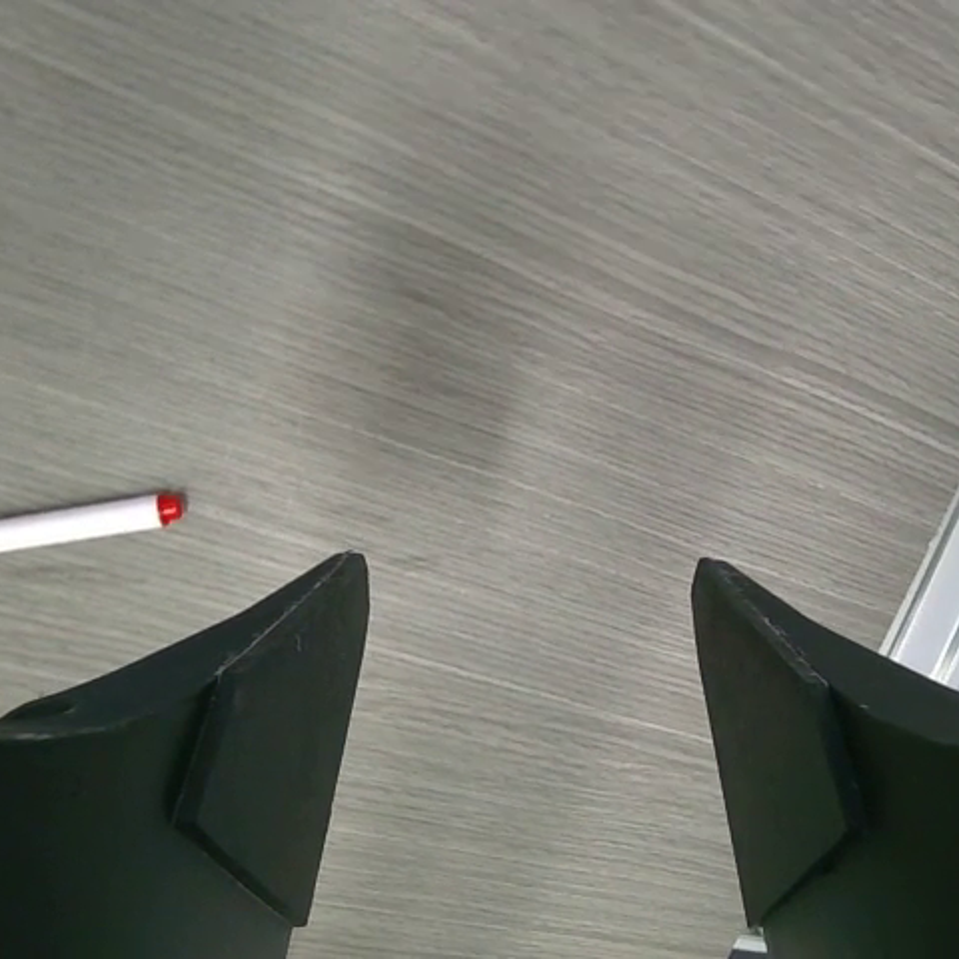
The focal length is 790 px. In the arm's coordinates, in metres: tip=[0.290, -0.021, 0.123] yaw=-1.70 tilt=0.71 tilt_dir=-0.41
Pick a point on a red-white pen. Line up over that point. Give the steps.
Red-white pen: pixel (52, 528)
Going straight down, the gripper lands at: (456, 469)
Offset right in the image ≈ -0.119 m
Offset up in the image ≈ -0.011 m
Image right, in the arm's axes = (cos(yaw), sin(yaw)) = (cos(-1.70), sin(-1.70)) = (-0.129, -0.992)
Image up, in the arm's axes = (-sin(yaw), cos(yaw)) = (0.992, -0.129)
Move = offset right · image right + offset up · image up = -0.119 · (-0.129, -0.992) + (-0.011) · (0.992, -0.129) = (0.004, 0.119) m
New position = tip + move = (0.290, -0.021) + (0.004, 0.119) = (0.294, 0.098) m
Distance to move = √(0.004² + 0.119²) = 0.119 m
Lined up to begin with (within 0.02 m)? 0.119 ≥ 0.02, so no
